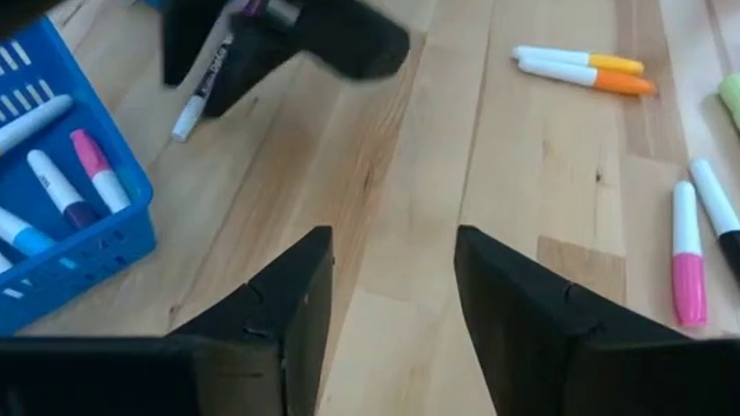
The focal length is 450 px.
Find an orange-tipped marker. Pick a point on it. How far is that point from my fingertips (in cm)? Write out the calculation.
Where the fingertips would meet: pixel (397, 249), depth ≈ 11.0 cm
Orange-tipped marker: pixel (607, 81), depth ≈ 29.8 cm
Ahead = object depth - fingertip depth = 29.8 - 11.0 = 18.8 cm
Right of the fingertips ≈ 15.8 cm
Down from the fingertips ≈ -7.9 cm
Straight-line distance = sqrt(ahead^2 + right^2 + down^2) = sqrt(18.8^2 + 15.8^2 + (-7.9)^2) = 25.8 cm
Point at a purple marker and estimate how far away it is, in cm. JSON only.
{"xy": [74, 208], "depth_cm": 22.3}
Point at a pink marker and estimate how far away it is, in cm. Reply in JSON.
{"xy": [690, 302], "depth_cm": 21.5}
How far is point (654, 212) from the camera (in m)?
0.252
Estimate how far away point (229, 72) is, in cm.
24.0
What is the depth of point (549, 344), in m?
0.065
